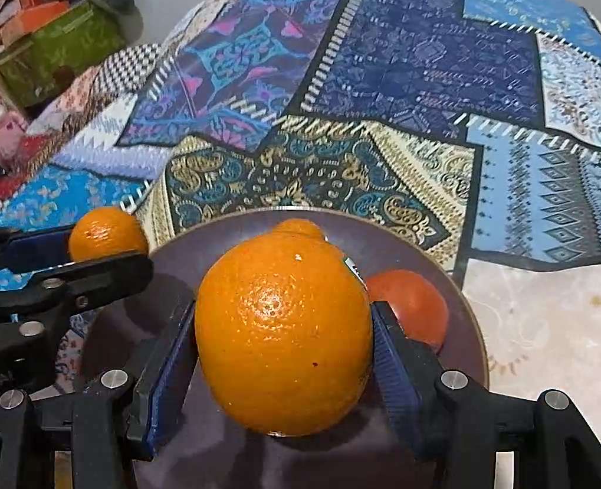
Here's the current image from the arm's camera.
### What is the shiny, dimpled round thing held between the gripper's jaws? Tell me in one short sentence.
It is an orange.

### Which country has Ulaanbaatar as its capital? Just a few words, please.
Mongolia

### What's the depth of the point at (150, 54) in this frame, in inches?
27.7 inches

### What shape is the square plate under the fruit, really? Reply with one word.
Round

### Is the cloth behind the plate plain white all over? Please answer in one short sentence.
No, it is a patchwork of colourful patterns.

